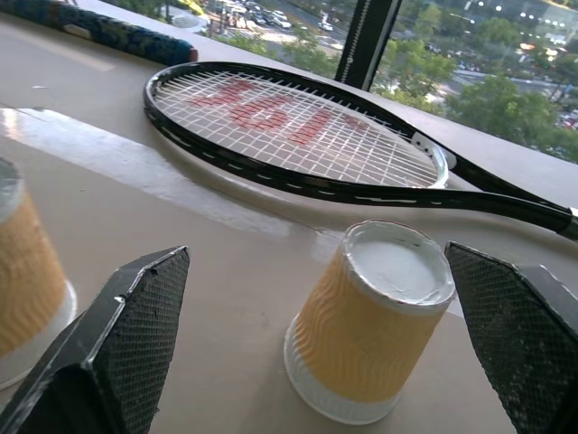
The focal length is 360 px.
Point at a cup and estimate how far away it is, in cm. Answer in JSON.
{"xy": [369, 322], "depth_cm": 11.8}
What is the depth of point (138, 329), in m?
0.07
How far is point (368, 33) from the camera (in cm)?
77.2
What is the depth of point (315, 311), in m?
0.14
